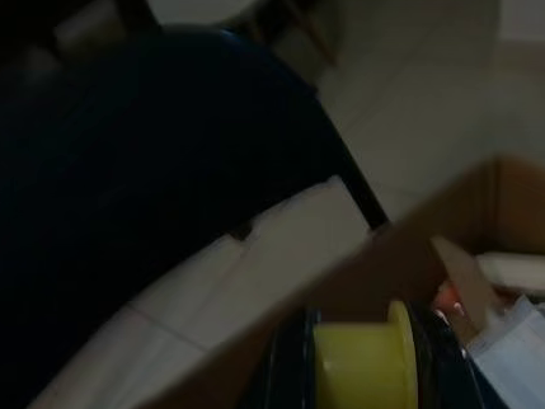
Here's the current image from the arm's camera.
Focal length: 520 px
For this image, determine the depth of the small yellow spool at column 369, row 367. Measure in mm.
89 millimetres.

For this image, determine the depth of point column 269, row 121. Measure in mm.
452 millimetres.

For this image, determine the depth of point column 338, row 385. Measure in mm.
88 millimetres.

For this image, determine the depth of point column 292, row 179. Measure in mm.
470 millimetres.

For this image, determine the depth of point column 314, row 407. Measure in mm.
75 millimetres.

